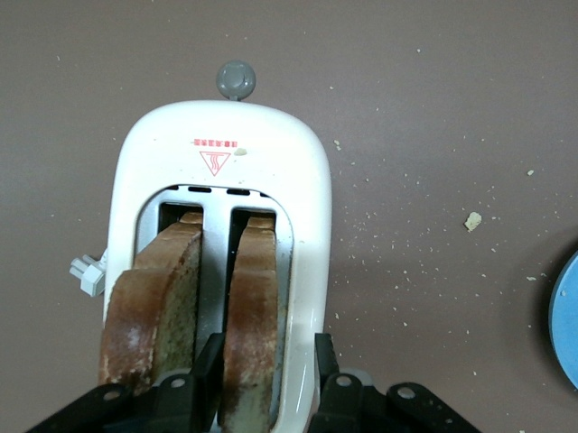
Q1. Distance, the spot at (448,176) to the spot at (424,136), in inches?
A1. 1.8 in

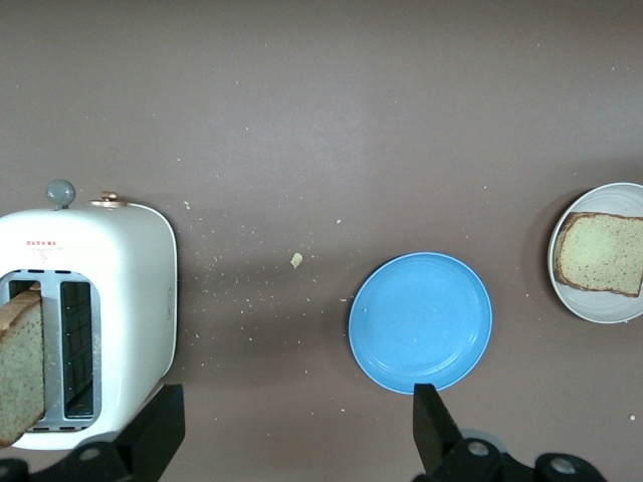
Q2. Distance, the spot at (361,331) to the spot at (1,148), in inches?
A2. 19.8 in

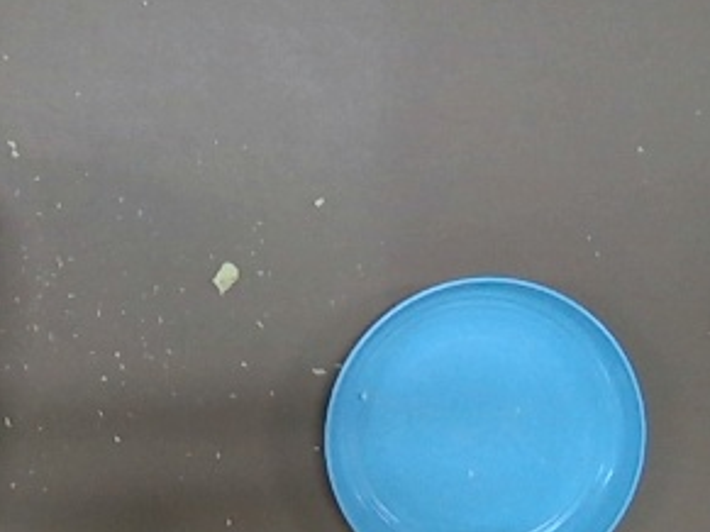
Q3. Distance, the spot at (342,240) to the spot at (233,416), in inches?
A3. 5.2 in

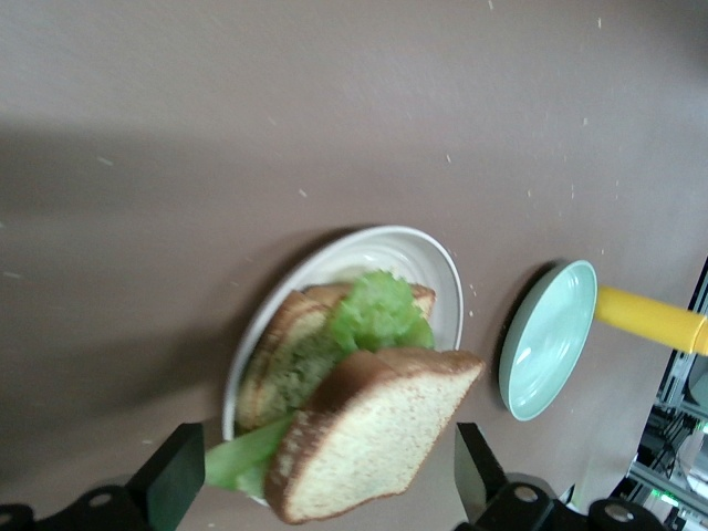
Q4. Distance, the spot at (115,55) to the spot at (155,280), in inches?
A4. 3.7 in

